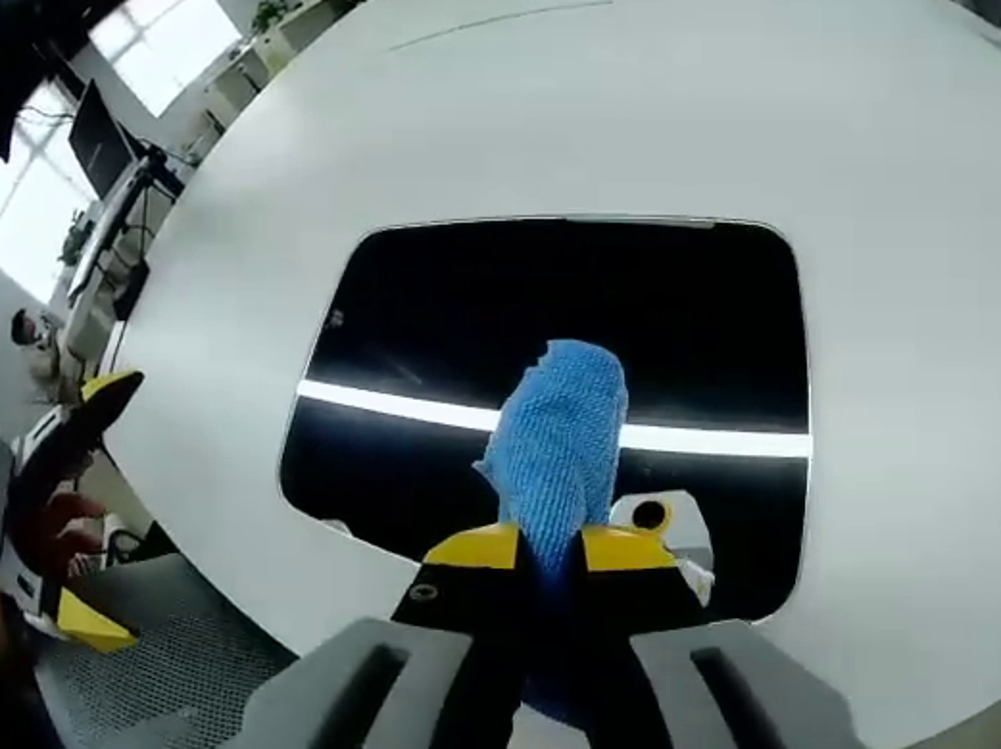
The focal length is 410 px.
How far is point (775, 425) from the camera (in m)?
0.117
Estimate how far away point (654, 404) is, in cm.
13.4
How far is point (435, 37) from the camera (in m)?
0.360
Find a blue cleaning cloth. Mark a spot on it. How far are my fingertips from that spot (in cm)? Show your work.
Where the fingertips would meet: pixel (558, 509), depth ≈ 12.8 cm
Blue cleaning cloth: pixel (550, 461), depth ≈ 10.1 cm
Forward = object depth - fingertip depth = 10.1 - 12.8 = -2.7 cm
Right of the fingertips ≈ -0.5 cm
Down from the fingertips ≈ -2.5 cm
Straight-line distance = sqrt(forward^2 + right^2 + down^2) = sqrt((-2.7)^2 + (-0.5)^2 + (-2.5)^2) = 3.7 cm
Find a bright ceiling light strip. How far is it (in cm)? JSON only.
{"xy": [656, 438], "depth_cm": 12.9}
